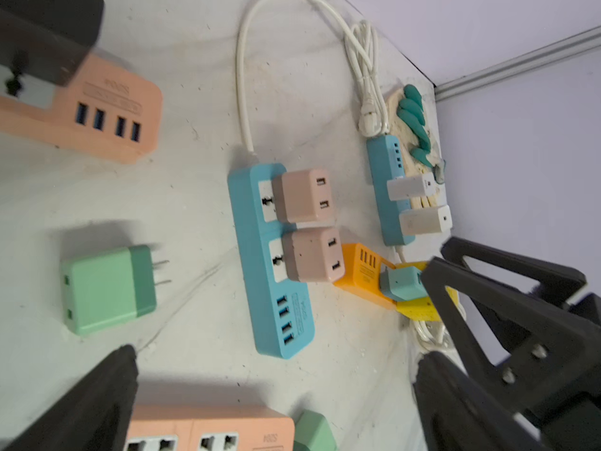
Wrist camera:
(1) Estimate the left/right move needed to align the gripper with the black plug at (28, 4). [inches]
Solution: 4 in to the left
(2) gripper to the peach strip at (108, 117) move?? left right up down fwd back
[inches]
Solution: 4 in to the left, 1 in up, 5 in forward
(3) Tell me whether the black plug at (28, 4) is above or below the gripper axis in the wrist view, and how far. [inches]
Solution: 4 in up
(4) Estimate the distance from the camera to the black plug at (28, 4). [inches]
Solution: 5 in
